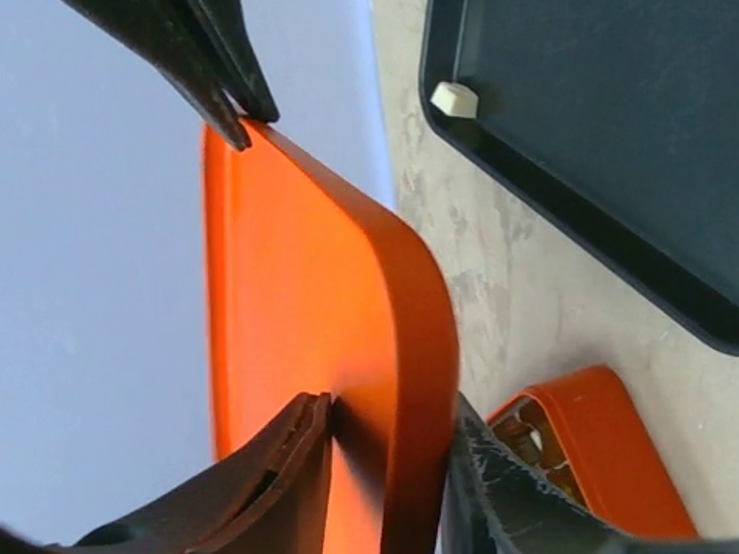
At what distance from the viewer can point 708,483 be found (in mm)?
351

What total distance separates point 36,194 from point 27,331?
0.11 m

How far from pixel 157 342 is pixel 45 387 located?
3.73 inches

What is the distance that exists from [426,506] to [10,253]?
1.766 feet

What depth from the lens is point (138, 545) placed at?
68 mm

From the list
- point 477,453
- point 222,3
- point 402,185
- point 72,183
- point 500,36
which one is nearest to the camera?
point 477,453

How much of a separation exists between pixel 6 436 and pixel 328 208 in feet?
1.76

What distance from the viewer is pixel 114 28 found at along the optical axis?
15.8 centimetres

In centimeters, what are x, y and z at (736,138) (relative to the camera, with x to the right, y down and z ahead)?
(17.5, -6.6, 30.5)

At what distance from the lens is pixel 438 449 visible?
110 mm

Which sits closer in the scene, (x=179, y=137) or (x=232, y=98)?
(x=232, y=98)

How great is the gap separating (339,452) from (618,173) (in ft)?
0.98

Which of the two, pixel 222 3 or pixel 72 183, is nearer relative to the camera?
pixel 222 3

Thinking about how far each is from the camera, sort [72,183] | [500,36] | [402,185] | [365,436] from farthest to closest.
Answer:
[402,185] → [72,183] → [500,36] → [365,436]

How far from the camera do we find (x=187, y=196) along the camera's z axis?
0.61 meters

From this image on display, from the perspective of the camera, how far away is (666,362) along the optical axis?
0.37m

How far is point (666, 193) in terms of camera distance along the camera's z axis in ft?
1.14

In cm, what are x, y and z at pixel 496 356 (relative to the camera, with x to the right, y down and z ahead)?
(10.2, 6.4, 52.8)

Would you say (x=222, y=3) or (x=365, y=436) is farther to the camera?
(x=222, y=3)

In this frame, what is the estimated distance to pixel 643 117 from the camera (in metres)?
0.35

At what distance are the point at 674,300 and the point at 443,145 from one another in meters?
0.27

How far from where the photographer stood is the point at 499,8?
454mm

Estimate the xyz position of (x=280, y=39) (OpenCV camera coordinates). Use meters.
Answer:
(-0.082, -0.220, 0.631)
